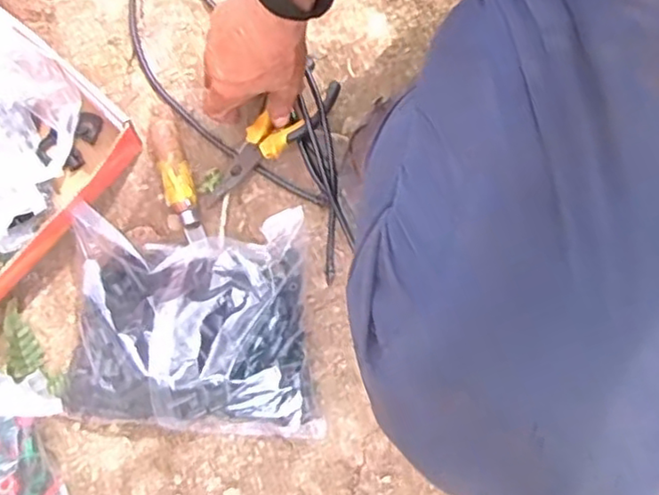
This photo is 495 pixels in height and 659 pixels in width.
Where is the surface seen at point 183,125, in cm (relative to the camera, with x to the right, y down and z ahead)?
(-13.6, -11.4, 60.5)

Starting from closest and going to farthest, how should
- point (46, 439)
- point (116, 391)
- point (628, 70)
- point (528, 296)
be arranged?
point (528, 296) < point (628, 70) < point (116, 391) < point (46, 439)

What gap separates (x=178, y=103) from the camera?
0.605 metres

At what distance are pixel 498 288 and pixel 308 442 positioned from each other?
0.378m

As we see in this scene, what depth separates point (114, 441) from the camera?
0.558 meters

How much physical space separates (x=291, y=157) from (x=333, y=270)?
0.376 ft

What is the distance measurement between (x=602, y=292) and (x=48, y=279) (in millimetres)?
508

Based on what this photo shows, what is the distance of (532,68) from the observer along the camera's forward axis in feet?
0.787

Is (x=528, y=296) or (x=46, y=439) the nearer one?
(x=528, y=296)

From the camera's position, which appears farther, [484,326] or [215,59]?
[215,59]

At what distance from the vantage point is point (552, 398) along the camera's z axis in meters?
0.192

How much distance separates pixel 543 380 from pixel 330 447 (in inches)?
15.19

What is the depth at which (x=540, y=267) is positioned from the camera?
20.2cm

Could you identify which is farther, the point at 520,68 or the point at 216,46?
the point at 216,46

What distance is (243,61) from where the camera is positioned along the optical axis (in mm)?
497

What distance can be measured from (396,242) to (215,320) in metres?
0.284

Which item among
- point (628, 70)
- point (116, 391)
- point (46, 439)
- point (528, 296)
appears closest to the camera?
point (528, 296)

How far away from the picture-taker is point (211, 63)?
522 mm

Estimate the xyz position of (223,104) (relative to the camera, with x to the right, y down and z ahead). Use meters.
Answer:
(-0.089, -0.120, 0.542)

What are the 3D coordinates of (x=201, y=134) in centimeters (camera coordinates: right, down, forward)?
(-12.1, -10.6, 61.0)

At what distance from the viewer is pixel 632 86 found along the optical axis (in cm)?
23.0

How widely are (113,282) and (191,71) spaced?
0.218m

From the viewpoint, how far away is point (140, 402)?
19.50 inches
